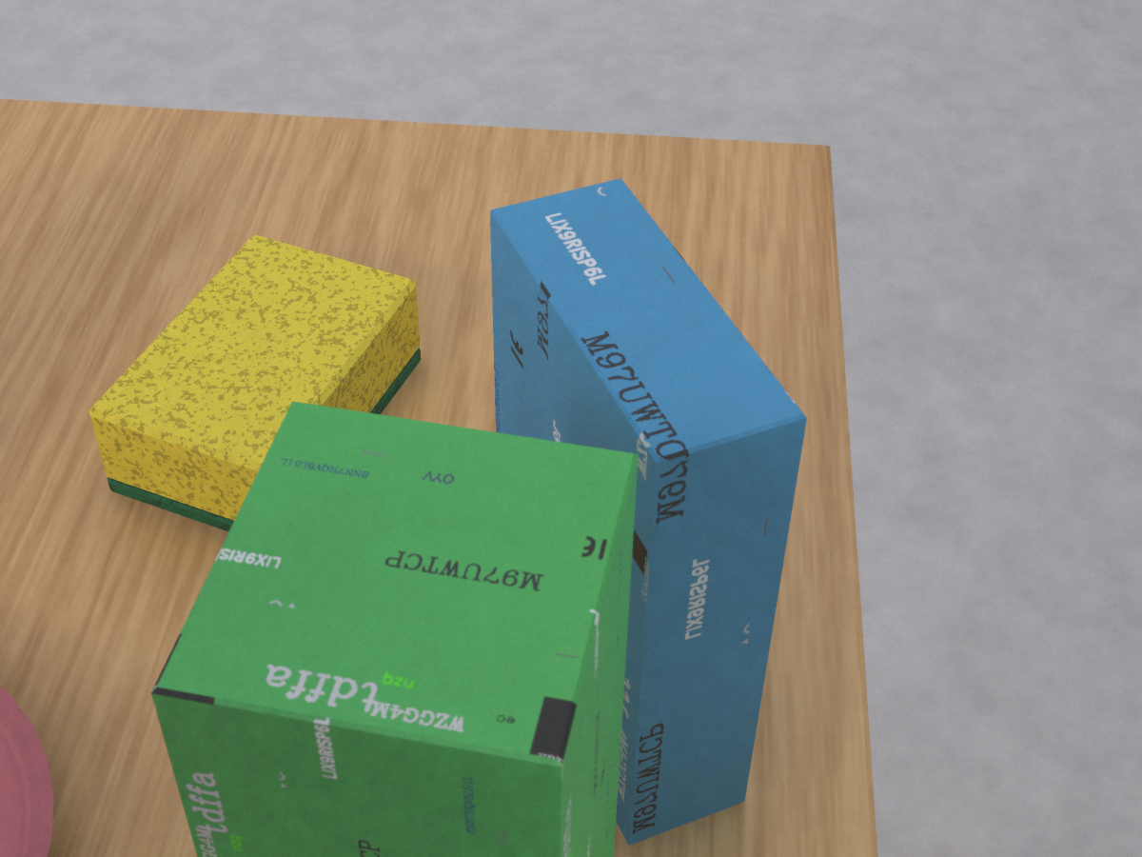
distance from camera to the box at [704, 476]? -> 35.3 cm.
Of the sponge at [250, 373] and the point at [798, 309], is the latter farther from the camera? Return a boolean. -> True
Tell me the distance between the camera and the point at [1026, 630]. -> 149.9 cm.
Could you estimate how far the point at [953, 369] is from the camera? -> 176.3 cm.
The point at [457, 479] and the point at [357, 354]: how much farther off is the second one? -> 24.7 cm.
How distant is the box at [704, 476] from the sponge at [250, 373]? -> 23.0 cm.
